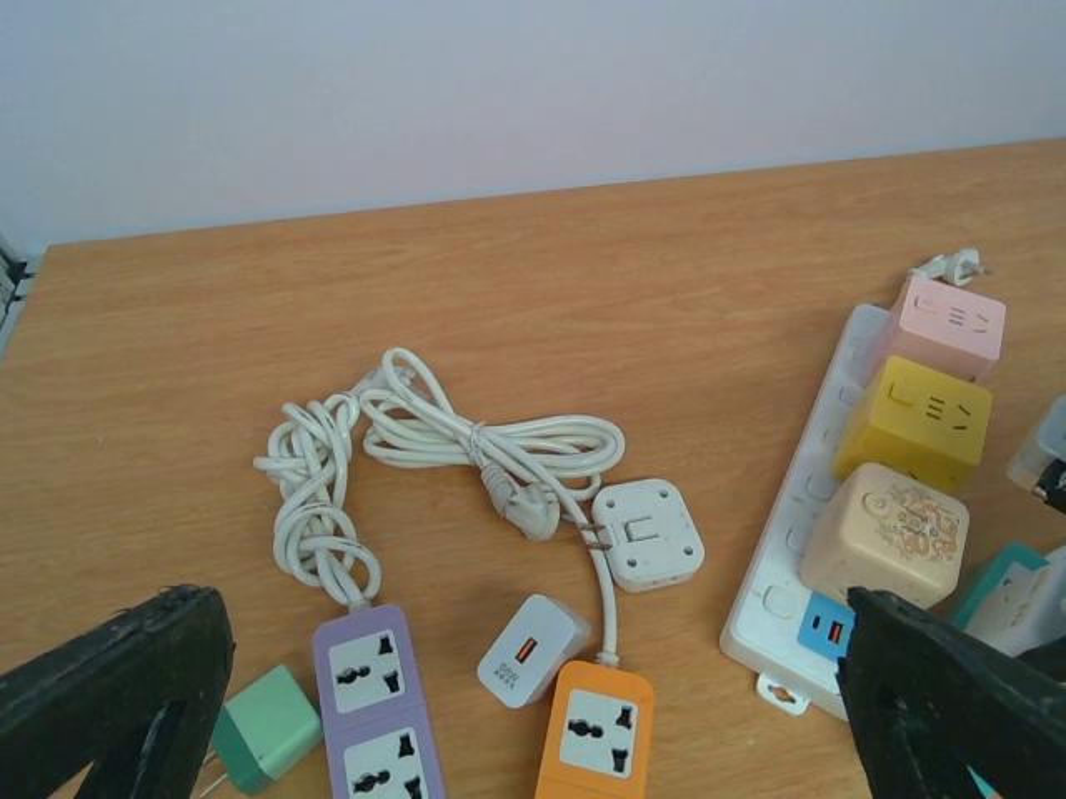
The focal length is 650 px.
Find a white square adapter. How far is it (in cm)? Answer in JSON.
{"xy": [545, 633], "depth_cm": 31.1}
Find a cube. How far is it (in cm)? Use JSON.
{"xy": [890, 533], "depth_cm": 31.3}
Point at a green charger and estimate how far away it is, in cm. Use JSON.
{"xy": [268, 724], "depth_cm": 31.2}
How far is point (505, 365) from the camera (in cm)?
49.6
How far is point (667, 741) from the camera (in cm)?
33.5
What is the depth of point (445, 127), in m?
0.574
